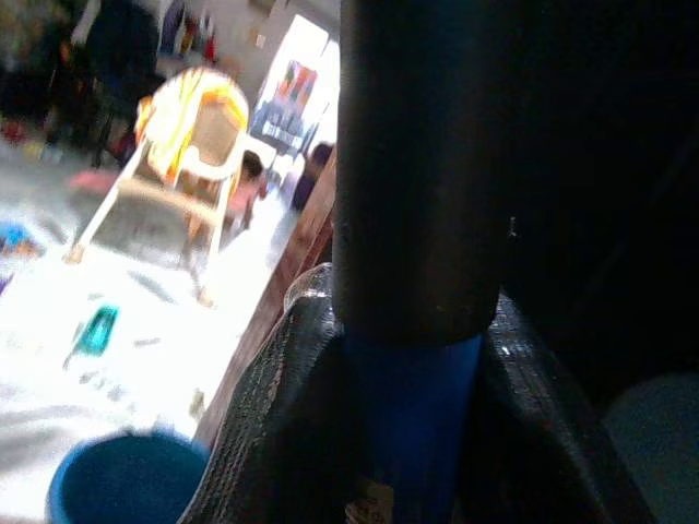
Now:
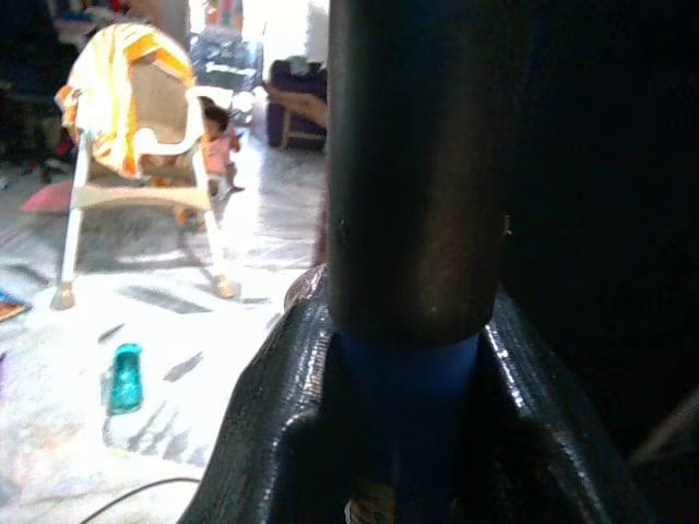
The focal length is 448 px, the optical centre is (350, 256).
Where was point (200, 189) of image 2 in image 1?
[218, 212]
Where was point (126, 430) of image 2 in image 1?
[82, 368]
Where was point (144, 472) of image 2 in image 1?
[87, 402]
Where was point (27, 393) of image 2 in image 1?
[17, 312]
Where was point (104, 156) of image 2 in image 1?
[155, 159]
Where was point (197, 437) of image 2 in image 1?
[137, 394]
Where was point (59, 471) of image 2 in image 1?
[19, 375]
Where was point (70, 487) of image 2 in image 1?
[23, 389]
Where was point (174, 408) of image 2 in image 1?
[127, 367]
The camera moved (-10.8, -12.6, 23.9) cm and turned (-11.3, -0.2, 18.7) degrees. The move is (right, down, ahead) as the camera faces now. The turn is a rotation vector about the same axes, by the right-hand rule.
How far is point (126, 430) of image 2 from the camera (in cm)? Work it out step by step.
Match in image 1: (82, 368)
Lens distortion: small
Corrected for the turn = (82, 368) rotated by (11.3, 0.2, -18.7) degrees = (130, 354)
Shift in y = 354 - 430 = -76 px
Pixels from centre = 354 - 256 = 98 px
Depth = (focal length × move down - pixels from centre × move ahead) / shift = (448 × (-12.6) - 98 × 23.9) / (-76) = (-5644.8 - 2342.2) / (-76) = -7987 / (-76) = 105.1 cm
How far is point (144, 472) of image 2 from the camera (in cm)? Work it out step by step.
Match in image 1: (87, 402)
Lens distortion: small
Corrected for the turn = (87, 402) rotated by (11.3, 0.2, -18.7) degrees = (148, 381)
Shift in y = 381 - 472 = -91 px
Pixels from centre = 381 - 256 = 125 px
Depth = (focal length × move down - pixels from centre × move ahead) / shift = (448 × (-12.6) - 125 × 23.9) / (-91) = (-5644.8 - 2987.5) / (-91) = -8632.3 / (-91) = 94.9 cm
